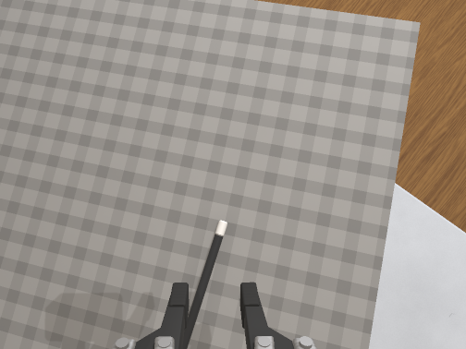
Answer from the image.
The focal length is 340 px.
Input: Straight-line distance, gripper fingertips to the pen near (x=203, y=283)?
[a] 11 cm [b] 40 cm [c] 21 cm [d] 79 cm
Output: [a]
